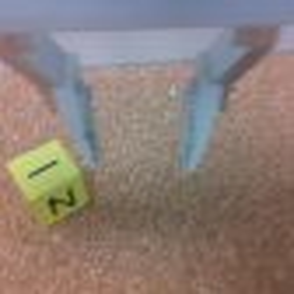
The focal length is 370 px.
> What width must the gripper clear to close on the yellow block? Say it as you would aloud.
Thirty-four millimetres
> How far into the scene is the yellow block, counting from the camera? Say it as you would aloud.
Two hundred eighteen millimetres
